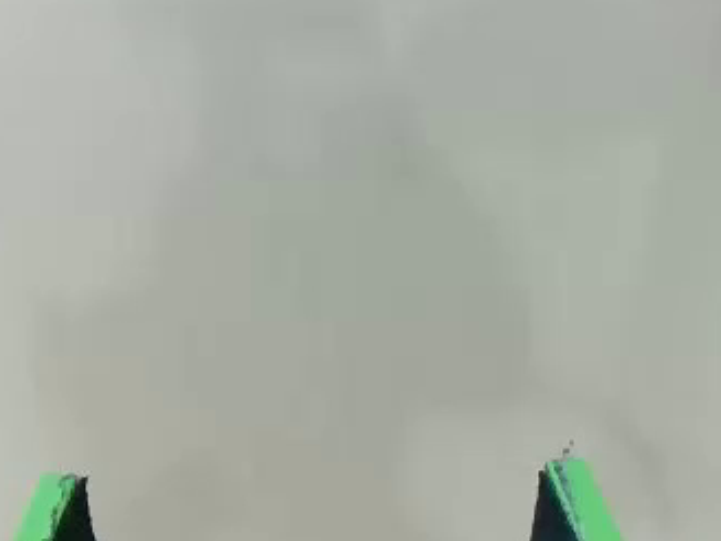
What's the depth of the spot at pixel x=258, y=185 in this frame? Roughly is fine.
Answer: The depth is 25 cm.
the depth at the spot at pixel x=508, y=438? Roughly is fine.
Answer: It's 24 cm away.
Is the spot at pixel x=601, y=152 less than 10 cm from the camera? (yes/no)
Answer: no
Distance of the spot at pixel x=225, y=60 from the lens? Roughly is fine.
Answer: Looks like 26 cm.
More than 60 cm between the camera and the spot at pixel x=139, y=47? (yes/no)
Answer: no
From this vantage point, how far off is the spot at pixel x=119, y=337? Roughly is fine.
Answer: The depth is 25 cm.
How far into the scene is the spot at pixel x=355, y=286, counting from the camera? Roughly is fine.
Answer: I'd estimate 25 cm.
